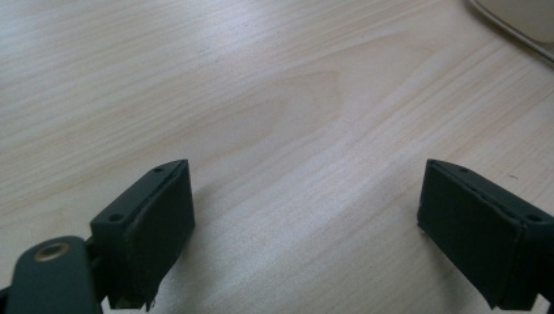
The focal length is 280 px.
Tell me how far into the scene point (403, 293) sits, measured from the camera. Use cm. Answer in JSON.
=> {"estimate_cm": 8.2}
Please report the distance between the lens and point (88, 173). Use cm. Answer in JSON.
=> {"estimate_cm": 10.7}
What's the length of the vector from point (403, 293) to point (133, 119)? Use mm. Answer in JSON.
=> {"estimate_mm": 117}
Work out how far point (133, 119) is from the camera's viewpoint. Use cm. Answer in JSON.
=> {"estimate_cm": 11.8}
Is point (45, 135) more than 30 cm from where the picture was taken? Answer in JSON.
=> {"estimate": false}
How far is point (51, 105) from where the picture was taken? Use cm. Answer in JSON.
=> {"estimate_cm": 12.3}
